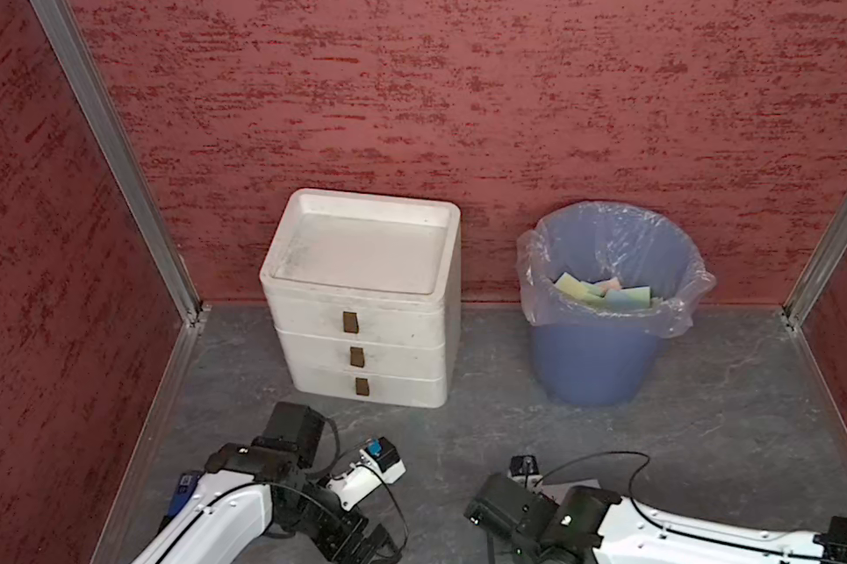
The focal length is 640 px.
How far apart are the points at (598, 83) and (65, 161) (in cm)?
76.5
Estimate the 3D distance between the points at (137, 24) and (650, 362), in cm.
89.9
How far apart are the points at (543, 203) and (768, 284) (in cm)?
49.0
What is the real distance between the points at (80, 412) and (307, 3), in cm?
65.7
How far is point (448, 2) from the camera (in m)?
0.835
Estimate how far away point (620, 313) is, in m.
0.843
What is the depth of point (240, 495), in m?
0.568
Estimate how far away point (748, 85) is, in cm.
92.7
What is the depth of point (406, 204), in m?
1.001
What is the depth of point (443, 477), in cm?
99.0
